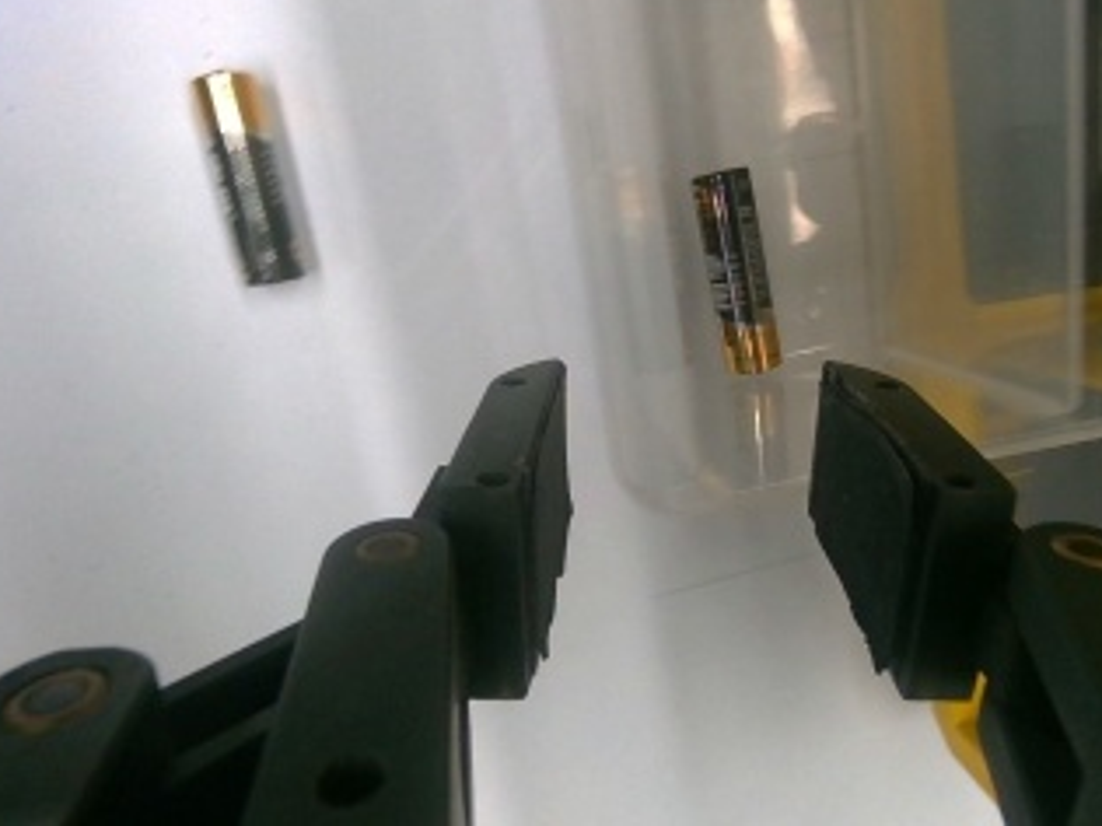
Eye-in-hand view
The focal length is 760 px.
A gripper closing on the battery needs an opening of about 0.014 metres.
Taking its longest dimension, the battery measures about 0.052 metres.
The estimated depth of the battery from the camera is 0.191 metres.
